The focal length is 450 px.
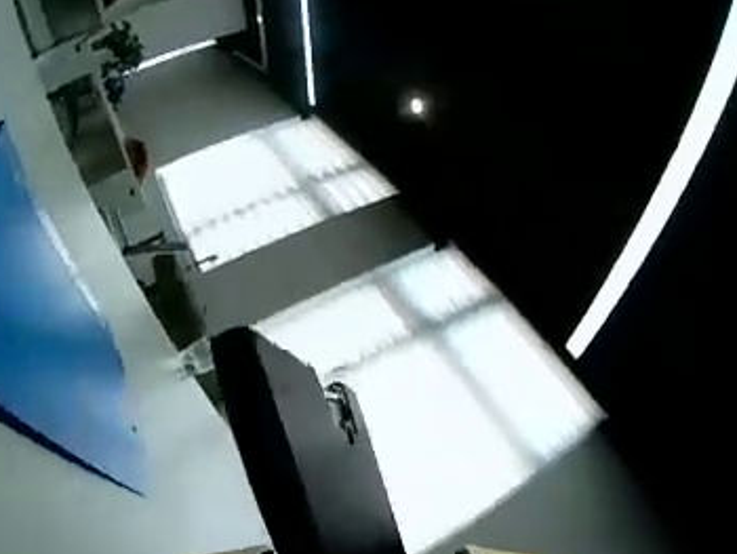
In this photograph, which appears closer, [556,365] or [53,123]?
[53,123]

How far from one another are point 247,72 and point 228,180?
9.461ft

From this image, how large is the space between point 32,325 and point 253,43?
23.143 feet

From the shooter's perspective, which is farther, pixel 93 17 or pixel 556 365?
pixel 556 365

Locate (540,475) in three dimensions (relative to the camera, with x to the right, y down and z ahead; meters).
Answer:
(0.980, 1.089, 2.196)

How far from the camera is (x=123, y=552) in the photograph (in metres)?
0.245

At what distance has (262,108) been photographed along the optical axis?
5307mm

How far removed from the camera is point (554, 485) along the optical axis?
2.146 m

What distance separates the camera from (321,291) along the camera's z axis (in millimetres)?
3186

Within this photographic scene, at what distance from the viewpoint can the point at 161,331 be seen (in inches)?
41.48

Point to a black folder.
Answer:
(312, 506)

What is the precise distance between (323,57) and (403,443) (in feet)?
13.608

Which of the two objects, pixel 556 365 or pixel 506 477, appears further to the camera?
pixel 556 365

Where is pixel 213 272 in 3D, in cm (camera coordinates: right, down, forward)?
(-121.8, -5.6, 337.4)

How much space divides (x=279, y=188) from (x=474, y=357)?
8.010ft

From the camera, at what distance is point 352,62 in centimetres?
416.3

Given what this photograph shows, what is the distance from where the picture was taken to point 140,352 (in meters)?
0.682

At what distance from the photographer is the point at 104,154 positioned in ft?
9.580
